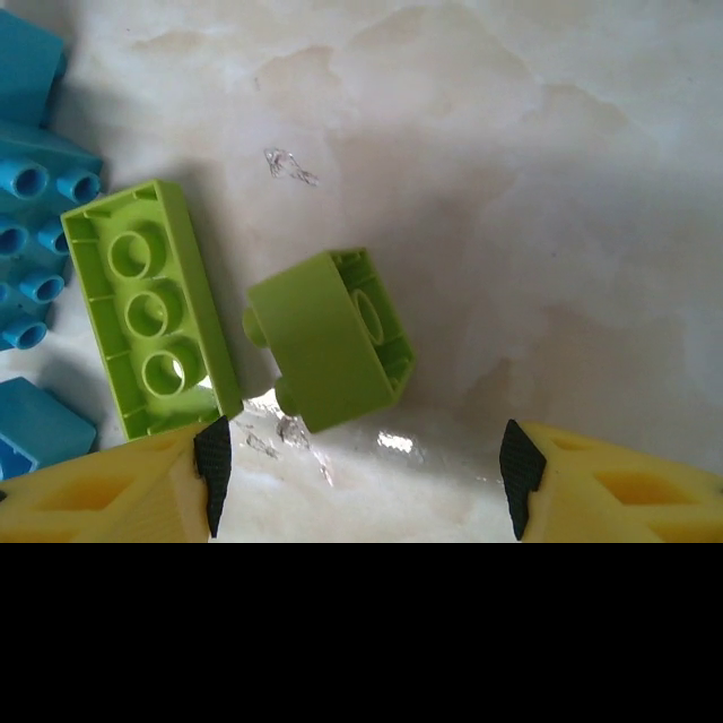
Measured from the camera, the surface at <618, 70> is 3.8 in away.
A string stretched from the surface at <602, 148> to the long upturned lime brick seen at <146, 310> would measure 4.7 in.
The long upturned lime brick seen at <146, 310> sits 4.7 in from the camera.
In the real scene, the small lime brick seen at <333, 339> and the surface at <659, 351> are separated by 2.9 in, point to point.
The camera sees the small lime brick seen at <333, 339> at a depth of 3.3 in.
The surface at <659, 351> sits 3.9 in from the camera.
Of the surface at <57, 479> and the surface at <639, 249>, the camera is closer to the surface at <57, 479>.
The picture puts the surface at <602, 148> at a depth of 3.9 in.
